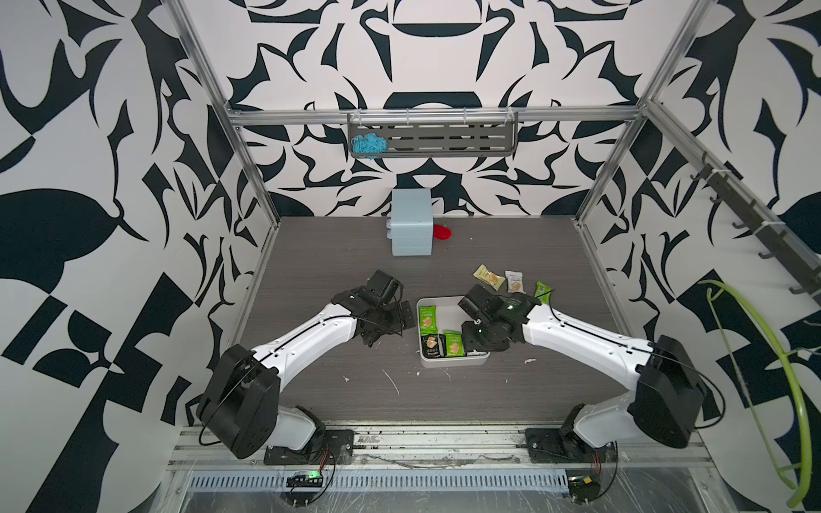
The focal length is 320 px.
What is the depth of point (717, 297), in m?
0.702
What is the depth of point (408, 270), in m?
1.068
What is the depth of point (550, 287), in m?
1.021
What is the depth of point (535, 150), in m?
1.047
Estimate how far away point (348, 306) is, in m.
0.609
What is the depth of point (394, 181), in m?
1.143
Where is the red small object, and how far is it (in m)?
(441, 232), 1.175 m
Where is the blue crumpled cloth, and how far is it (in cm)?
(370, 145), 92.5 cm
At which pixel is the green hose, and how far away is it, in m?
(780, 468), 0.548 m
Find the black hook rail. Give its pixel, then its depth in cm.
(750, 214), 60.2 cm
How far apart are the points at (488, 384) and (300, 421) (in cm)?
47.9
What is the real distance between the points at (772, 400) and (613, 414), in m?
0.352
